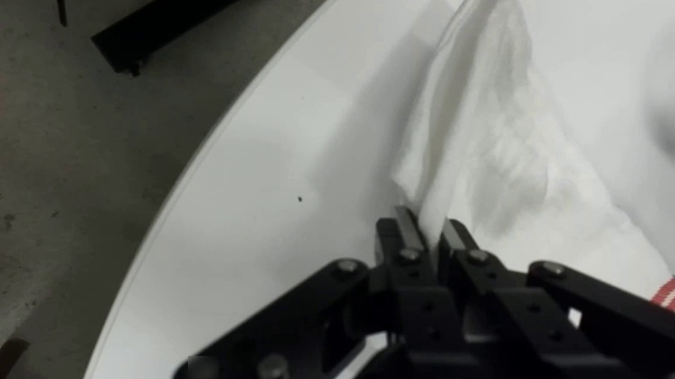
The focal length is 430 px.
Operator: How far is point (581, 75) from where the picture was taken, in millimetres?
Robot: 235 mm
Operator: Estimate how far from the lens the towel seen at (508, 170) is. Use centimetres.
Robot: 20 cm
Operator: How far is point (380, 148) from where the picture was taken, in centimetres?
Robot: 20 cm
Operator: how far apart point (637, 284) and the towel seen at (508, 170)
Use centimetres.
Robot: 14 cm
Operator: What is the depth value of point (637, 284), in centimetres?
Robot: 26 cm
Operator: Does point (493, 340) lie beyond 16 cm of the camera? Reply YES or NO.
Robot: NO
